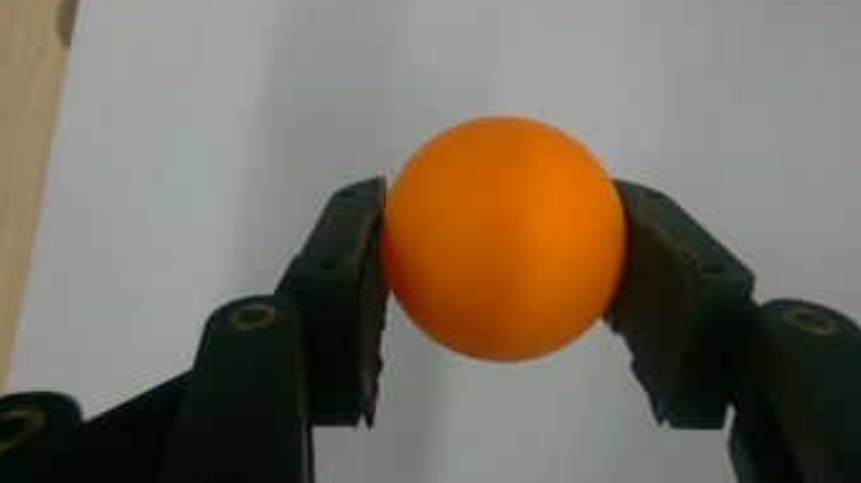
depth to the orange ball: 72mm
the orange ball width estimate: 35mm
